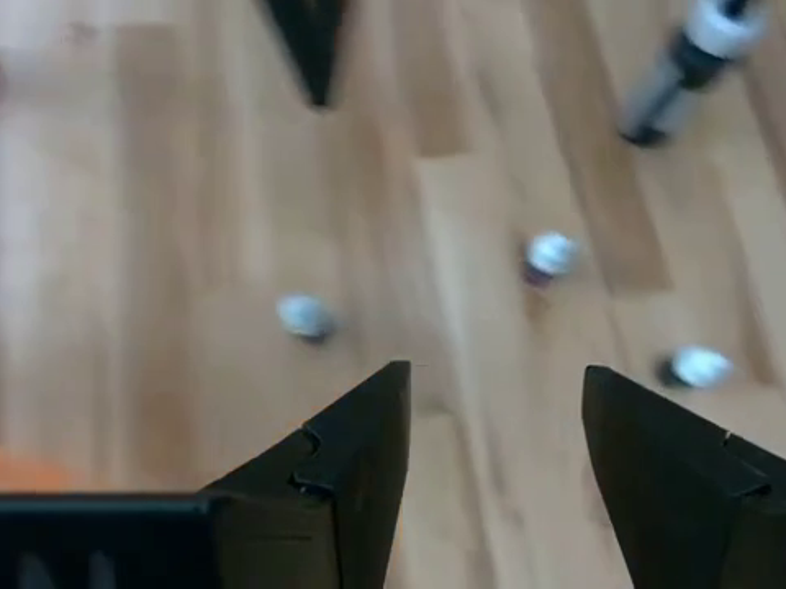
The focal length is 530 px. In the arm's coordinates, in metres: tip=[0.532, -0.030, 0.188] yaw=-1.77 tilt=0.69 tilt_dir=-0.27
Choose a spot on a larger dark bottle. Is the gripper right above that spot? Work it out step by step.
Larger dark bottle: at (685, 58)
Going straight down, the gripper lands at: (460, 448)
Error right in the picture ~ 0.105 m
Error up in the picture ~ 0.177 m
Picture right, in the arm's axes = (cos(yaw), sin(yaw)) = (cos(-1.77), sin(-1.77)) = (-0.198, -0.980)
Picture up, in the arm's axes = (-sin(yaw), cos(yaw)) = (0.980, -0.198)
Move = error right * picture right + error up * picture up = 0.105 * (-0.198, -0.980) + 0.177 * (0.980, -0.198) = (0.153, -0.138) m
Goal = tip + move = (0.532, -0.030) + (0.153, -0.138) = (0.685, -0.168) m
Length of the move = sqrt(0.153**2 + (-0.138)**2) = 0.206 m
Lined up (within 0.02 m)? 0.206 >= 0.02, so no
